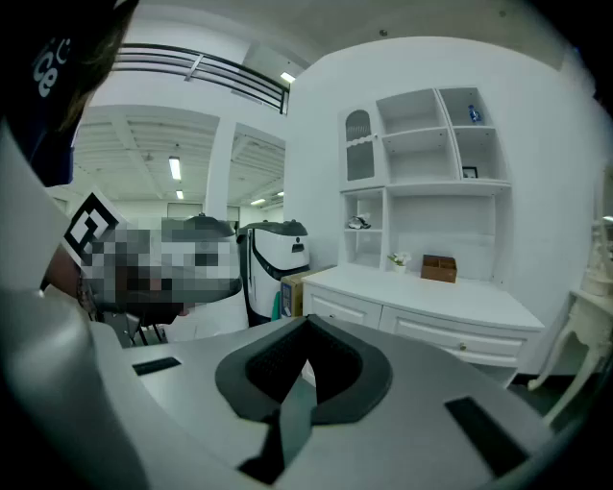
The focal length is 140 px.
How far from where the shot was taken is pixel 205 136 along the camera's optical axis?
1706 millimetres

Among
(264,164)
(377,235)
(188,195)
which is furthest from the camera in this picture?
(188,195)

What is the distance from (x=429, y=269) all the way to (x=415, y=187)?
45.7 centimetres

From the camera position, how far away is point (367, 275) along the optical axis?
0.75 metres

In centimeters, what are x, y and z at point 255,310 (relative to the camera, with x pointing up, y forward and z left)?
(-59.2, 120.4, 46.3)

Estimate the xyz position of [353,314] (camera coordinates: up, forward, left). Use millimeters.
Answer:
(-277, 530, -185)

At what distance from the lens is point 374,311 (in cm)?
47.3

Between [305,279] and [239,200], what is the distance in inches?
166.50

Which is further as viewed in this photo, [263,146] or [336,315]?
[263,146]

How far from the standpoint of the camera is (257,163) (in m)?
2.79

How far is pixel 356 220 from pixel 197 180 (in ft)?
13.95

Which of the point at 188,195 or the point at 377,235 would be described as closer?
the point at 377,235

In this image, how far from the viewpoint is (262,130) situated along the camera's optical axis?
1.57 m

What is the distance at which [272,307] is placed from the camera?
3.661 ft

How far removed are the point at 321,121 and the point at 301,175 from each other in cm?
68.0

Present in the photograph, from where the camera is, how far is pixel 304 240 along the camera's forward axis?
135.2cm

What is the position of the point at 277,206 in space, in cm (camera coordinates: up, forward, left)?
(110.5, 400.7, 83.2)

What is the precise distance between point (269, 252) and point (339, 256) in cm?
55.4

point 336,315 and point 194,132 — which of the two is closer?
point 336,315

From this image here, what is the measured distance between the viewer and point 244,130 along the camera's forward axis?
1492mm

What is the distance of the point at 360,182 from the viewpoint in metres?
0.81

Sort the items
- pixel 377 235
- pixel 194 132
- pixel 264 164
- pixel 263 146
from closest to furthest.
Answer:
pixel 377 235 < pixel 194 132 < pixel 263 146 < pixel 264 164

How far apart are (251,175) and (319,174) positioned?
2654 millimetres
